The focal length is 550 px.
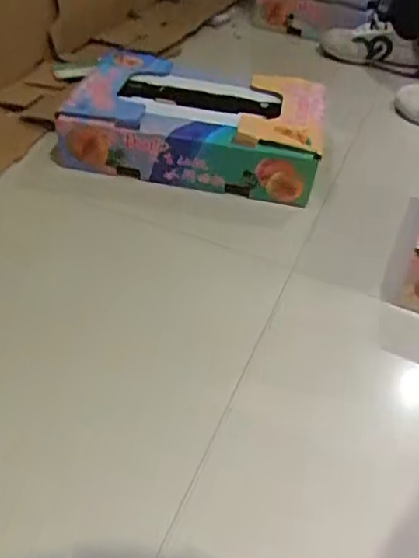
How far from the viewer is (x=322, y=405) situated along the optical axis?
1.958 ft

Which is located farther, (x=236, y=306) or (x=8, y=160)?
(x=8, y=160)

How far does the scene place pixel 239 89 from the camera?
0.916 metres

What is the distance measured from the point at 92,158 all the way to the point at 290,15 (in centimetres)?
77.8

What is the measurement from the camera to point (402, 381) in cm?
62.4

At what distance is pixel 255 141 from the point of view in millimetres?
803

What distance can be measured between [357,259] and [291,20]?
2.261 ft

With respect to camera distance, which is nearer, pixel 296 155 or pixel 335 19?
pixel 296 155

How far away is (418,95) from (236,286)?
24.88 inches

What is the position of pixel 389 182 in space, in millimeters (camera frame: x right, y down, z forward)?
(342, -184, 1043)

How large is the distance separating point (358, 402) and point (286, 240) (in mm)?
297

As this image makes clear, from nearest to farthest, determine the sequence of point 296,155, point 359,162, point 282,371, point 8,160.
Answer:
1. point 282,371
2. point 296,155
3. point 8,160
4. point 359,162

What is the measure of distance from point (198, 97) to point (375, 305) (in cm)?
48.8

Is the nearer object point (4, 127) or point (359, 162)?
point (4, 127)

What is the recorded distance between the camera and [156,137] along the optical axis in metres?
0.819

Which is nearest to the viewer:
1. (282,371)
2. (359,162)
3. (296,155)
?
(282,371)

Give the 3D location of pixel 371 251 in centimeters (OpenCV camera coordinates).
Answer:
(30.9, -5.2, 104.2)

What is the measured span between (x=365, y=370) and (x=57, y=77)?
2.603 ft

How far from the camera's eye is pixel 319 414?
23.17 inches

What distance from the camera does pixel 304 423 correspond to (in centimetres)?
57.8

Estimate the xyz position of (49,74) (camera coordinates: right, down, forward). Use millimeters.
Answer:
(-299, -381, 1047)

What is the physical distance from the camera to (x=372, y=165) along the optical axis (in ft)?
3.430

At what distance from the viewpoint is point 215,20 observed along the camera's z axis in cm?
134.4
